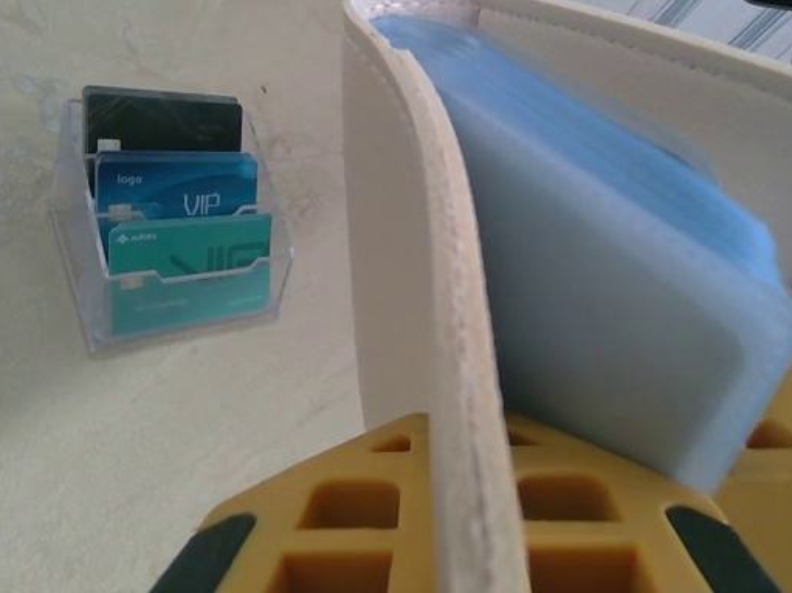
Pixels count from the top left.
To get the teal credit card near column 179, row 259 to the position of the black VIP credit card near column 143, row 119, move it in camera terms 2.4 cm left, 7.5 cm up and 0.9 cm forward.
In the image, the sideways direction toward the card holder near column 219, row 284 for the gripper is left.
